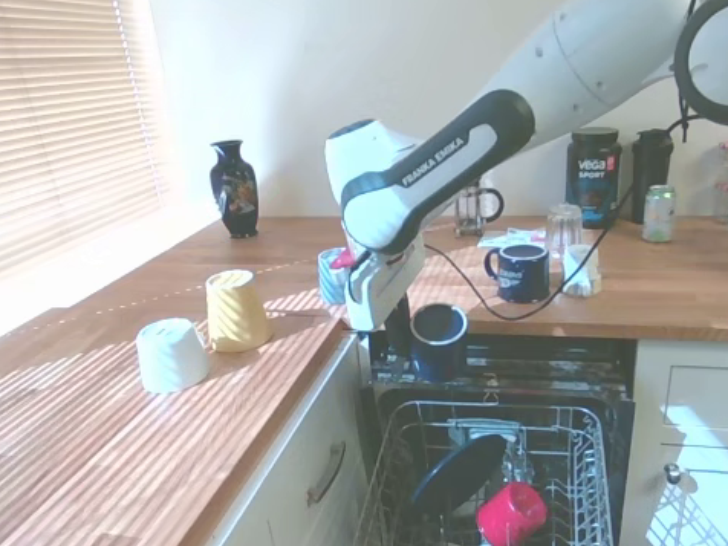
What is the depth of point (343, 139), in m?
0.753
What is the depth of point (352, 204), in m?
0.679
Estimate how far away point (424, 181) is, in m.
0.634
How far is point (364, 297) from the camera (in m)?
0.789
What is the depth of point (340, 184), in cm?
77.9
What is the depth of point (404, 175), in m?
0.640
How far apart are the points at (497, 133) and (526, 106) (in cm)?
3.7
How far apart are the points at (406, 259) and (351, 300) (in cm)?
13.7
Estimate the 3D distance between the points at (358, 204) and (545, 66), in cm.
24.0
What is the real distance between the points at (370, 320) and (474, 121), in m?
0.315
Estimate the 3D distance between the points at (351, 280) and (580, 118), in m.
0.343
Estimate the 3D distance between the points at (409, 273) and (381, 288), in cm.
8.6
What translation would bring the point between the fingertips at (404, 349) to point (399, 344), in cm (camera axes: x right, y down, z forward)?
-0.7, -0.9, -1.6
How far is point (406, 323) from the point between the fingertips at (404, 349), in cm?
4.8
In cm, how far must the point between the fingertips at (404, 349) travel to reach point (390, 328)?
5.4
